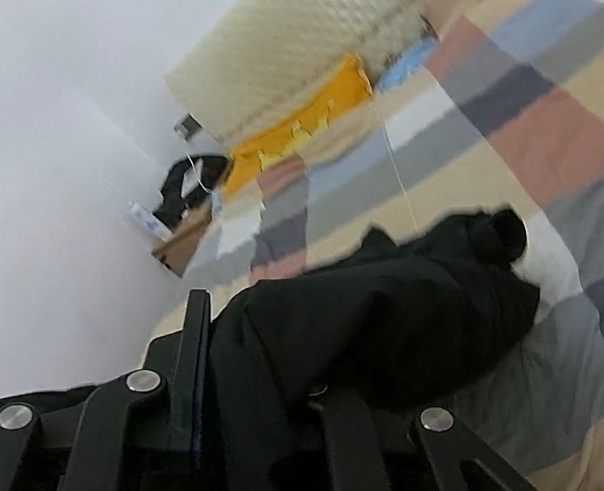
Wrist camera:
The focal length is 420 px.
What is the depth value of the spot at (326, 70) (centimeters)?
approx. 135.7 cm
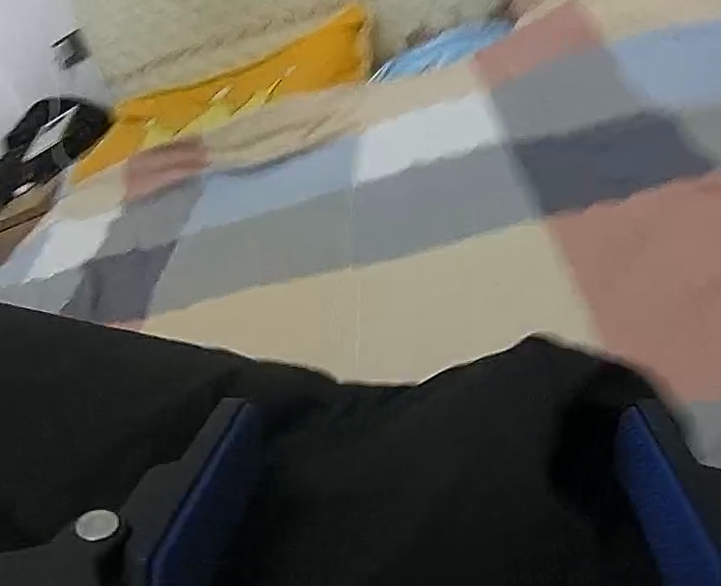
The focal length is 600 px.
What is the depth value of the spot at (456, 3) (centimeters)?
approx. 102.9 cm
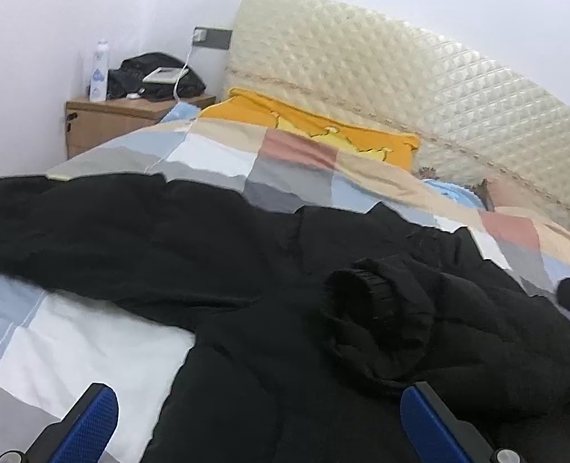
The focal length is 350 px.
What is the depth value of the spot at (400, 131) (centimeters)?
approx. 109.9 cm
